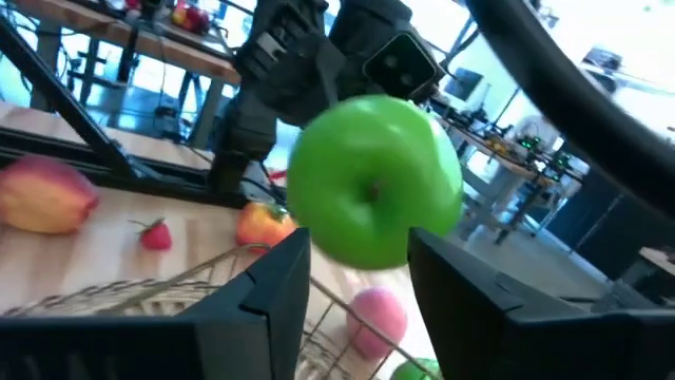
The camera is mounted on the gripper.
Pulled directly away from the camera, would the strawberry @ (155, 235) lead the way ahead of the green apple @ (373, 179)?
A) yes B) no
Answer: A) yes
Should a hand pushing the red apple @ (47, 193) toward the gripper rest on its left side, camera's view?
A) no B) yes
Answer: B) yes
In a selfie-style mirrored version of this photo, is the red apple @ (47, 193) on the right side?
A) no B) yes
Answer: B) yes
